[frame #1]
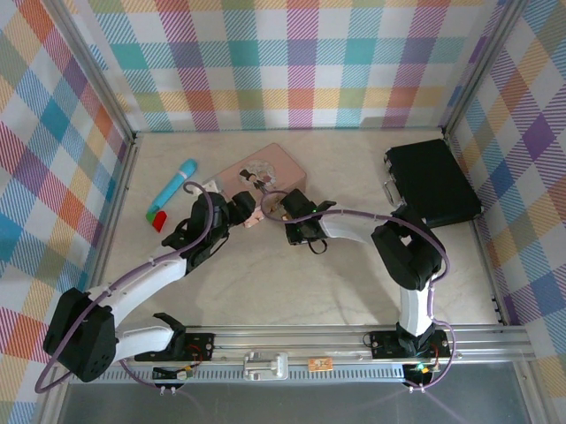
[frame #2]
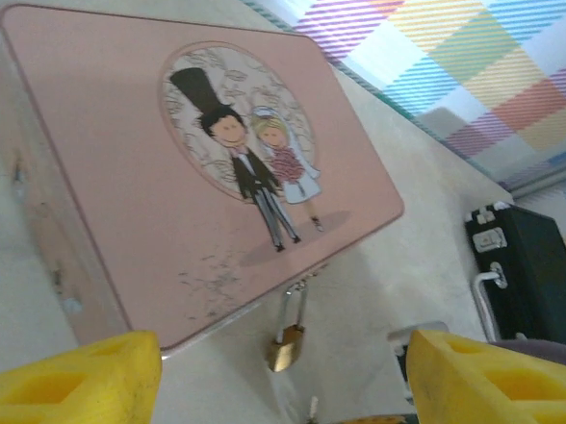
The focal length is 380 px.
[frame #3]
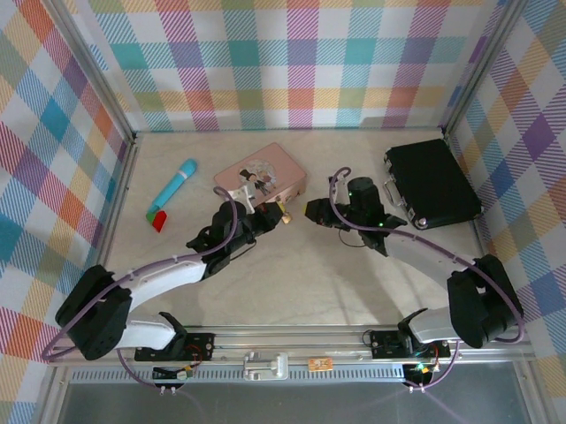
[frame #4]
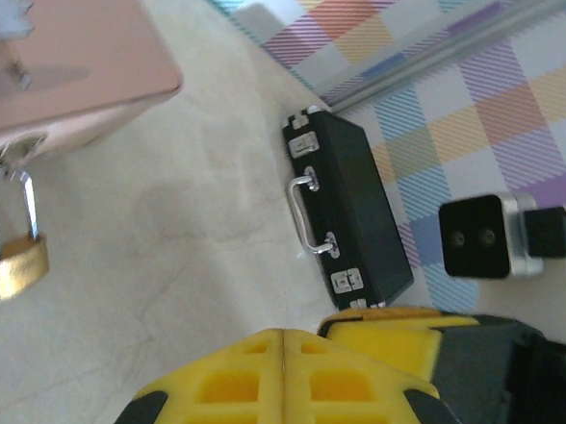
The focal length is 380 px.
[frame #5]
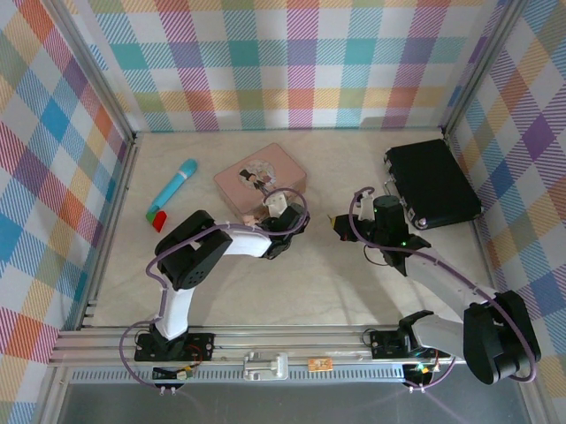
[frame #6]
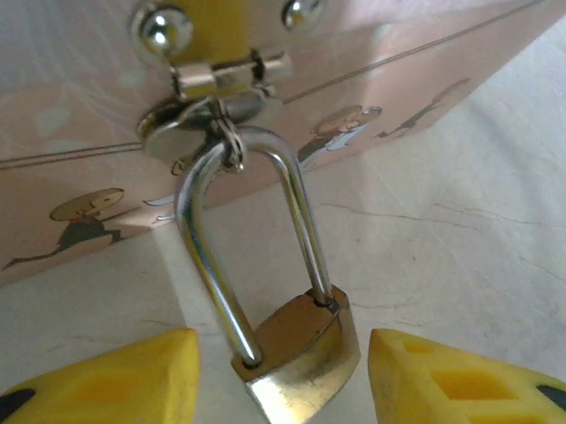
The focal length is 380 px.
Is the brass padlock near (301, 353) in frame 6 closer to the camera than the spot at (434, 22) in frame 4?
Yes.
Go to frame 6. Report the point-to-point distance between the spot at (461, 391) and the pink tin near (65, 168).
~7.9 cm.
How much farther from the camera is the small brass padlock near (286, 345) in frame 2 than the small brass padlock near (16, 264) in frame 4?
7.4 cm.
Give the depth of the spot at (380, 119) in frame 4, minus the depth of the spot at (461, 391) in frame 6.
71.6 cm.
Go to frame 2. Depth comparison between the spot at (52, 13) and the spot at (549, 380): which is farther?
The spot at (52, 13).
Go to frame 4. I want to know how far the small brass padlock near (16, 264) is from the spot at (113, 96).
~10.1 cm.
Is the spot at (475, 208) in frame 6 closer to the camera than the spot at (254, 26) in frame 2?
Yes.
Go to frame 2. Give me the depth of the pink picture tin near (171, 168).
~19.0 cm.
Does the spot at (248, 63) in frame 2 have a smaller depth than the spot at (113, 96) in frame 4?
No.
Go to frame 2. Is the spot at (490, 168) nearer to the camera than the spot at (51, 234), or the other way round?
The spot at (51, 234).
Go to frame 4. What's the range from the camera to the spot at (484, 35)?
~67.6 cm.
